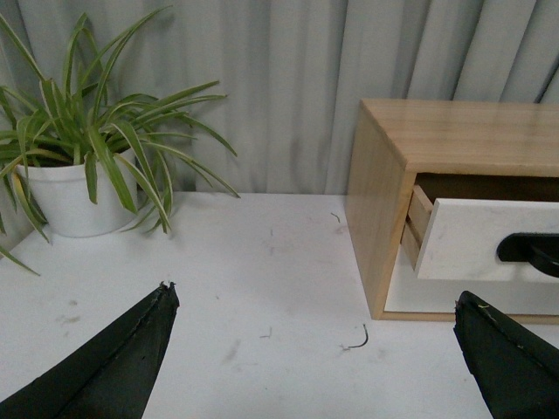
Tell me how far it is between the potted plant near x=75, y=188 and point x=443, y=247. Reply in plain English. Roughly 18.8 inches in a straight line.
Tell me how far it is between point x=234, y=146 and point x=365, y=43. Reply in plain English. Roughly 11.1 inches in a straight line.
Tell me how far it is between point x=201, y=39 and point x=494, y=175. Reply in plain English. Roughly 18.4 inches in a straight line.
Tell me how far it is between point x=400, y=84 and point x=58, y=29. Reply in plain English. Roughly 21.7 inches in a straight line.
Check if point x=58, y=29 is closer to camera than point x=494, y=175. Write 1 for yes and 0 for no. 0
Compute the depth of the potted plant near x=75, y=188 in camera coordinates. Reply in plain English. The potted plant near x=75, y=188 sits about 19.4 inches away.
